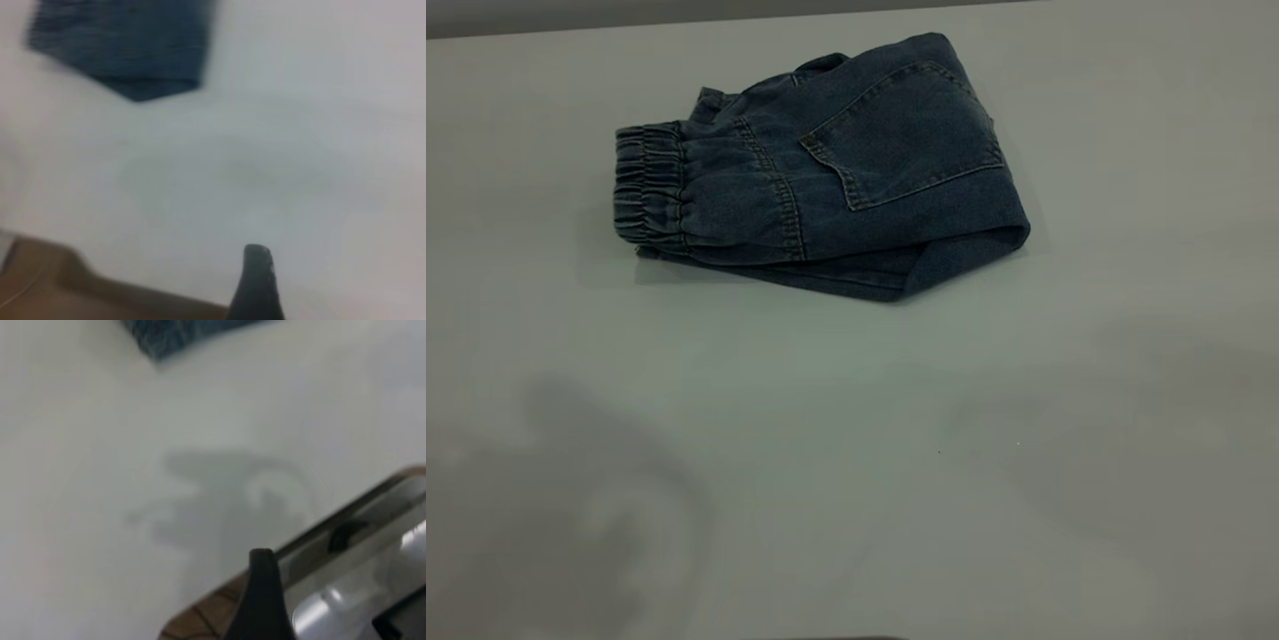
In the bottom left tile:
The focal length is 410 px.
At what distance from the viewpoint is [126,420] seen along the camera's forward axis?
15.03 inches

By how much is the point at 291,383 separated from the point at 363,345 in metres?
0.085

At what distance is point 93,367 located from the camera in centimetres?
38.3

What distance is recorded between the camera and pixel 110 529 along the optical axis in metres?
0.384

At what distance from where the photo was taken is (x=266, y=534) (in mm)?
394

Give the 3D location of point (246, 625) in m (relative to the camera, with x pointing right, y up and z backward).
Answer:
(0.006, -0.029, -0.085)

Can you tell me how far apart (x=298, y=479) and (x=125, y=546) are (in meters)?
0.177

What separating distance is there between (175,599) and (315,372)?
0.856 feet

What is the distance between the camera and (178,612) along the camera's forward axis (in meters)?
0.386

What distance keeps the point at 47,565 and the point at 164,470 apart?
0.452 ft

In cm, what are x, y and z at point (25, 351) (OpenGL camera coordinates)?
(-17.7, 12.3, -37.8)

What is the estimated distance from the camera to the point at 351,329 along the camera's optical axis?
418mm

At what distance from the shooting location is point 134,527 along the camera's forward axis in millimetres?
385

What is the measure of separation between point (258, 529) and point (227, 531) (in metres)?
0.029

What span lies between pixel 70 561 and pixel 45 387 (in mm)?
162

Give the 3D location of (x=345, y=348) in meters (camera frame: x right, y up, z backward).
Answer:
(0.129, 0.138, -0.416)

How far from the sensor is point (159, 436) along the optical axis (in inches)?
15.01

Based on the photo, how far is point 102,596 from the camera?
1.259 feet
